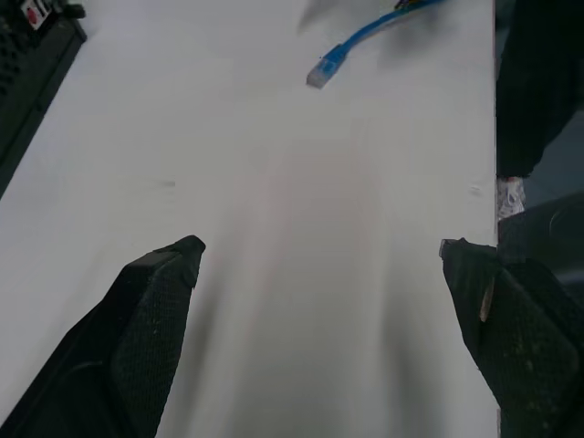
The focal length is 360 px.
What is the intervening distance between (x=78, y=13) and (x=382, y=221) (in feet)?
0.93

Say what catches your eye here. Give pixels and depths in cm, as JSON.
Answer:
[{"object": "plug", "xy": [321, 74], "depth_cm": 23.2}]

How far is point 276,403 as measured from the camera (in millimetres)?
134

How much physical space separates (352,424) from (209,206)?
0.12 metres

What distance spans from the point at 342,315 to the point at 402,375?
3.2cm

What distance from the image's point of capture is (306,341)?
0.15 meters

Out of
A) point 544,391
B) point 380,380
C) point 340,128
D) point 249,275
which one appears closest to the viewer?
point 544,391

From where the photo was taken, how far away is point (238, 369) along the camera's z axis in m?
0.14

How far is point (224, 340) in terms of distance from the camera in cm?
14.8

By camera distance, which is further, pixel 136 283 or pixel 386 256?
pixel 386 256

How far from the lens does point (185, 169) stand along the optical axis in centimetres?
20.1

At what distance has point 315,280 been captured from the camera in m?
0.16

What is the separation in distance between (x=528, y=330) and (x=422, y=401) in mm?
82

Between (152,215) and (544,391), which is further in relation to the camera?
(152,215)

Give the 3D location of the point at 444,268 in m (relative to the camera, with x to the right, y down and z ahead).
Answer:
(0.042, 0.013, 0.099)

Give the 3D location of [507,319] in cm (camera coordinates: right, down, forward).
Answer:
(4.2, 1.9, 7.0)

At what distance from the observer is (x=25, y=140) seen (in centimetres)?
21.5

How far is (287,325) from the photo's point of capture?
0.15 metres
